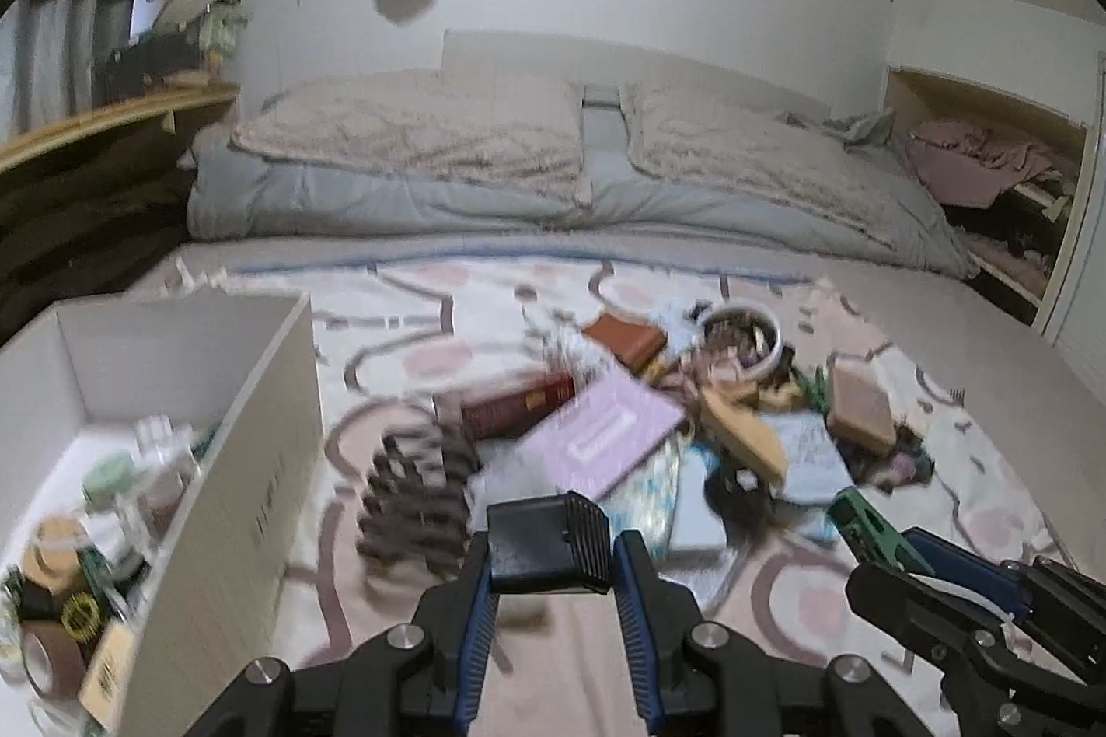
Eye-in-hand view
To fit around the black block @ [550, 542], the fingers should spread 1 inch.
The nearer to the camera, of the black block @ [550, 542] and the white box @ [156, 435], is the black block.
